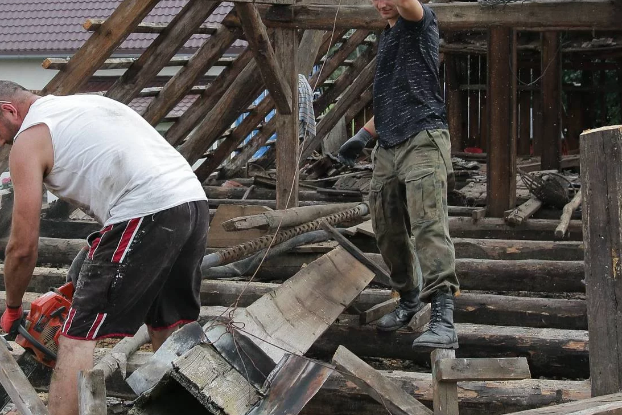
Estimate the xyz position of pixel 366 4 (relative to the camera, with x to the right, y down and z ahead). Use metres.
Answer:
(0.36, -1.34, 6.51)

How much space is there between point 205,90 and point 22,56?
10604 millimetres

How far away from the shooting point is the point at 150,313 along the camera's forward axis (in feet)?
12.3

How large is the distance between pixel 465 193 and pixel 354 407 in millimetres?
5057

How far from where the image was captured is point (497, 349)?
15.5 ft

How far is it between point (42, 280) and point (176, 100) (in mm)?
2187

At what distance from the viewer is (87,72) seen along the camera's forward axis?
6448mm

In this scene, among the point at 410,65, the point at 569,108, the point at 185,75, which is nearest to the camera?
the point at 410,65

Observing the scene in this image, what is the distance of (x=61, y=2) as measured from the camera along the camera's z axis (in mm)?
18858

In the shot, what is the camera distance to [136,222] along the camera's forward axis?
3.45m

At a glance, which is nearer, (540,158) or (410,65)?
(410,65)

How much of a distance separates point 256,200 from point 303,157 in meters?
0.77

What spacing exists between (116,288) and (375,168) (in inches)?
64.6

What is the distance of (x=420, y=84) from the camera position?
14.7ft

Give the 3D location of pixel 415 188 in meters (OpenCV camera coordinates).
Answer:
(0.45, -0.09, 4.40)

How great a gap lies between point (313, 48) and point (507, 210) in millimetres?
1847

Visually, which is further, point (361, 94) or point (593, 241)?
point (361, 94)

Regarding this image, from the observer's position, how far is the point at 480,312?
17.2 feet

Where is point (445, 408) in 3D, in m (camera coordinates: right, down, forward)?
(0.40, 0.60, 3.06)

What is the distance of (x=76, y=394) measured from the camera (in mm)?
3481

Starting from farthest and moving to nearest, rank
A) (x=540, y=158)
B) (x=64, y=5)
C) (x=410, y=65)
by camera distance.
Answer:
(x=64, y=5) → (x=540, y=158) → (x=410, y=65)

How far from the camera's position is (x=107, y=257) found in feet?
11.3

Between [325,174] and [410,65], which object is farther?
[325,174]
